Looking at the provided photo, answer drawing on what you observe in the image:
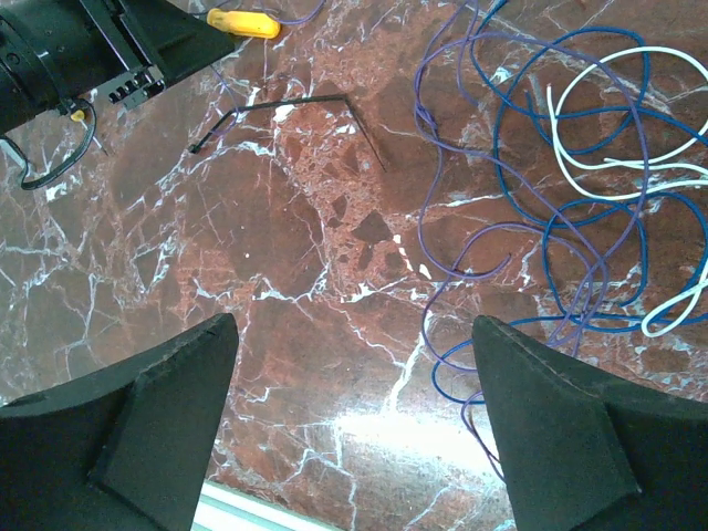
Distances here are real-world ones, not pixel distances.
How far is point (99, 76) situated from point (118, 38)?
0.102 feet

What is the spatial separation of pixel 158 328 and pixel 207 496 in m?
0.166

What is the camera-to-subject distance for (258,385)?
363mm

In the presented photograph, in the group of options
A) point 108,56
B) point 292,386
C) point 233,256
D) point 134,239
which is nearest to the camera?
point 108,56

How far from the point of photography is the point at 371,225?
0.308m

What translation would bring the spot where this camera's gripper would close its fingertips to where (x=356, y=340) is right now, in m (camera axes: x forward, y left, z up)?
(0.165, -0.006, -0.033)

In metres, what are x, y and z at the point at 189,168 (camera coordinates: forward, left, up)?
(0.409, 0.158, 0.095)

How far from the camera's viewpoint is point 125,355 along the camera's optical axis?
1.520ft

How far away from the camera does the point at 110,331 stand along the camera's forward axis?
47.8 cm

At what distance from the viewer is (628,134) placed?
227 millimetres

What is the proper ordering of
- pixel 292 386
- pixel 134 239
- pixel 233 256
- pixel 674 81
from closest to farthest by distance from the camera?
pixel 674 81 → pixel 292 386 → pixel 233 256 → pixel 134 239

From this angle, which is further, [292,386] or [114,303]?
[114,303]

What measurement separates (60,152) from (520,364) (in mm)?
618

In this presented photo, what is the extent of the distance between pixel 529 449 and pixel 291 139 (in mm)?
300

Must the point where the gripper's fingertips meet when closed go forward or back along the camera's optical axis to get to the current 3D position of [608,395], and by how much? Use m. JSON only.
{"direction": "back", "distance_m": 0.074}

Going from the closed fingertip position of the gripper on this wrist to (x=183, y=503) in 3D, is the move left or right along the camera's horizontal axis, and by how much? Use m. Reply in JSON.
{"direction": "left", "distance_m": 0.036}

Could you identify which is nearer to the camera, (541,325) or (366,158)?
(541,325)

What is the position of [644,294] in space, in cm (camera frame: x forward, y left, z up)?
(22.4, -15.0, -1.3)

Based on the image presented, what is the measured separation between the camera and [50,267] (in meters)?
0.547

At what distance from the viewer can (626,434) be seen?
6.3 cm

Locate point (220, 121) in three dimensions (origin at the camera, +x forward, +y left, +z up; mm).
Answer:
(383, 121, 131)

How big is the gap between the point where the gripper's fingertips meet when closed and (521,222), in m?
0.153

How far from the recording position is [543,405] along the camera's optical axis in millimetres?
91

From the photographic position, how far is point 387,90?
0.302 metres

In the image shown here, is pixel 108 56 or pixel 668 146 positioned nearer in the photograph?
pixel 668 146

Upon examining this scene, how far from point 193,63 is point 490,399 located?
1.064ft

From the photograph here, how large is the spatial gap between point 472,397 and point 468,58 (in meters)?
0.214
